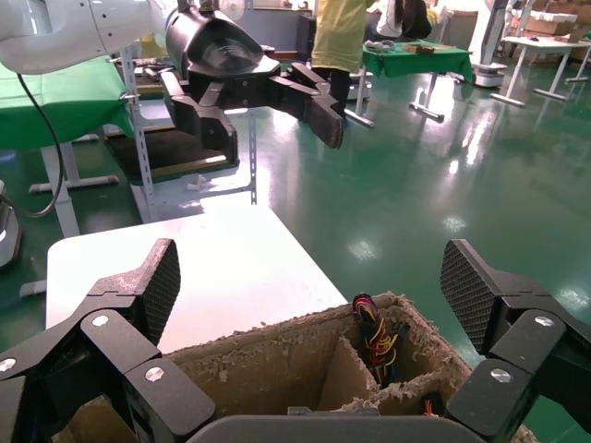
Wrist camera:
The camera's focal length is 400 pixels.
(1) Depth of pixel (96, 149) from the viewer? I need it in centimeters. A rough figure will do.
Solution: Looks like 292 centimeters.
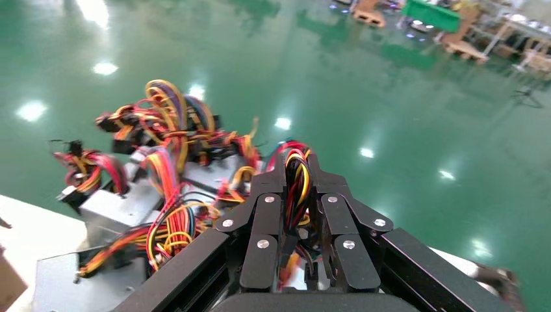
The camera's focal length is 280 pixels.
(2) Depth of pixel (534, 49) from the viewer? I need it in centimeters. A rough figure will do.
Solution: Looks like 396 centimeters.
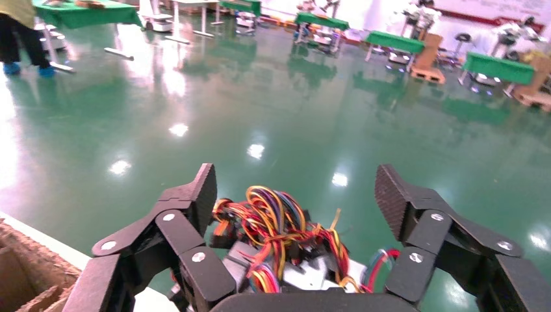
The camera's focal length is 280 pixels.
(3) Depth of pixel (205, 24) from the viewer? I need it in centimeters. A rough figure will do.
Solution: Looks like 506 centimeters.
